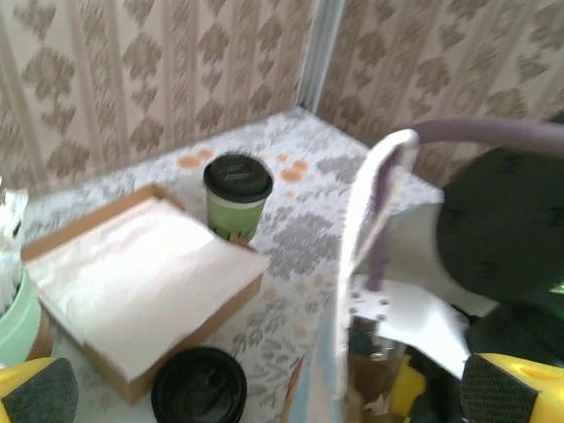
(1) Which half of the picture would contain the part of the napkin box at (145,280), left or right, after a flip that keeps the top and bottom edges where they are?
Solution: Right
(2) Suppose the photo fades out column by column, beginning on the left. Is the napkin box at (145,280) gone before the middle of the picture?
Solution: Yes
